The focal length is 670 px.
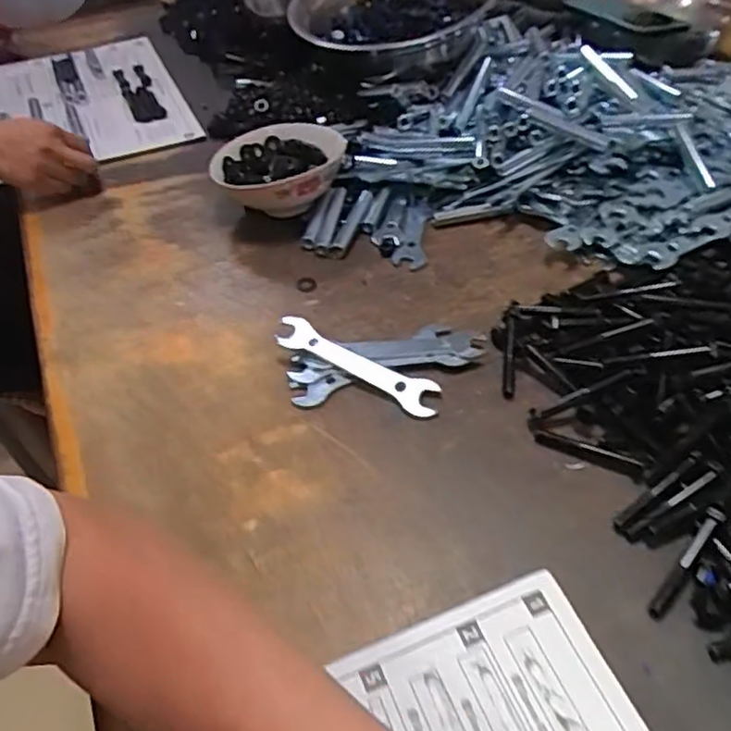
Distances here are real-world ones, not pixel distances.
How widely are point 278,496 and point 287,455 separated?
3.7 centimetres

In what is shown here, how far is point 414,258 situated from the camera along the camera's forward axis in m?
0.684

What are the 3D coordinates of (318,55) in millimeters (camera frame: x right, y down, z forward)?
(-56, -374, 804)

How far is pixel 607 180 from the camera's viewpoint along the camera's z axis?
0.701 meters

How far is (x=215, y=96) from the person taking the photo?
968 mm

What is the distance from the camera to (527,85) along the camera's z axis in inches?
31.11

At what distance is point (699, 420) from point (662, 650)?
6.45 inches

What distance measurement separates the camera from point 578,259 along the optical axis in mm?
669

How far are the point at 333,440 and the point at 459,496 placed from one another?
107mm

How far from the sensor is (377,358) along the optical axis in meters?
0.572

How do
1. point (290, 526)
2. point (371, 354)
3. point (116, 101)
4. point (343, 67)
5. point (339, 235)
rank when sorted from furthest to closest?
point (116, 101), point (343, 67), point (339, 235), point (371, 354), point (290, 526)

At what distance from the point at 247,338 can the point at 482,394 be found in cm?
21.6

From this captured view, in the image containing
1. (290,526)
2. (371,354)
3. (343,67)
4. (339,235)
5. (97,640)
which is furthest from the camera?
(343,67)

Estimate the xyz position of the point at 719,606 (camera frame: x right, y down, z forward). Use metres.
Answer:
(0.219, 0.149, 0.413)

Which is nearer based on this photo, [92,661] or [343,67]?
[92,661]

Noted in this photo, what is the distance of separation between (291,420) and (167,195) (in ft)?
1.243

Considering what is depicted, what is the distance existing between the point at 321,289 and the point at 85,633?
422mm

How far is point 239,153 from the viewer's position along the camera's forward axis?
2.465 feet

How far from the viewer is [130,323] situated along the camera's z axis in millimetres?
620

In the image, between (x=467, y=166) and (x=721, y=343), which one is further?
(x=467, y=166)

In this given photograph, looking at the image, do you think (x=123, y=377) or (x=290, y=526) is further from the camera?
(x=123, y=377)

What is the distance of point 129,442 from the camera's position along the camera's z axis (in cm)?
53.8

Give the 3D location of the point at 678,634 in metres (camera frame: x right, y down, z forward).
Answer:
(0.192, 0.164, 0.409)
